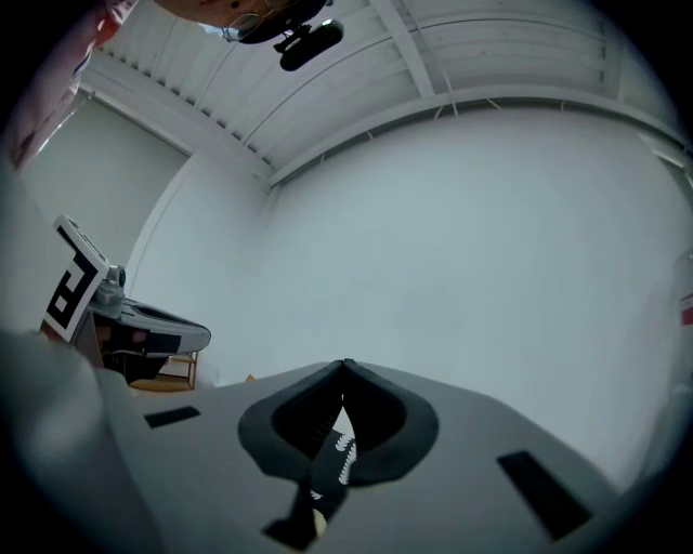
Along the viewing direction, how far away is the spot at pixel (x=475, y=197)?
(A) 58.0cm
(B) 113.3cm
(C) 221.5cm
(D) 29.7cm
(A) 58.0cm
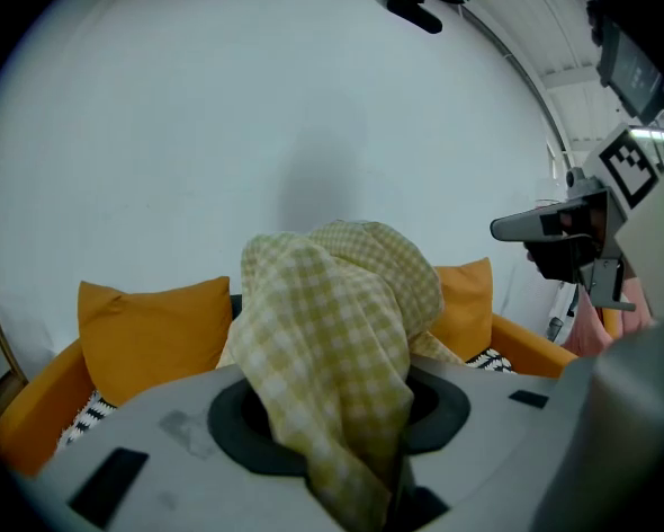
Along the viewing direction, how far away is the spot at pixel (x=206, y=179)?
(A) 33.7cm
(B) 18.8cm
(A) 33.7cm
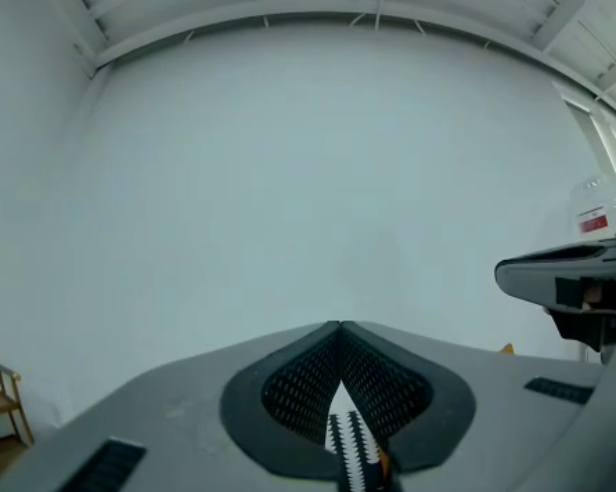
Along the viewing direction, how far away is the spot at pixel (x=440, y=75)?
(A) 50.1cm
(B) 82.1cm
(B) 82.1cm
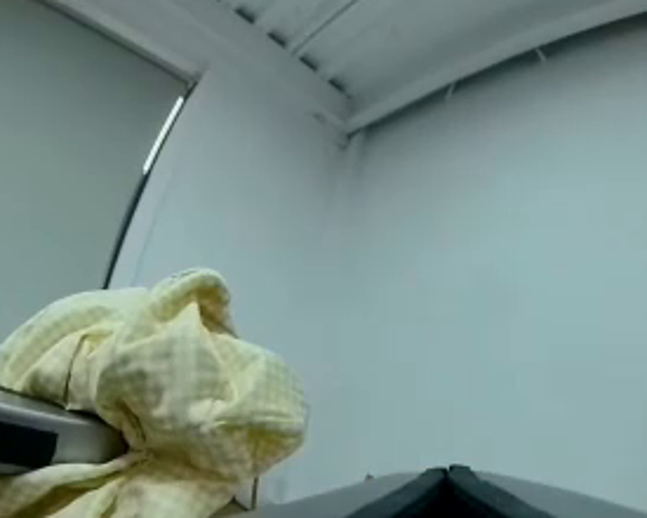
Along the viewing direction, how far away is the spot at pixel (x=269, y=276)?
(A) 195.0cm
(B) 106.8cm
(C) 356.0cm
(A) 195.0cm
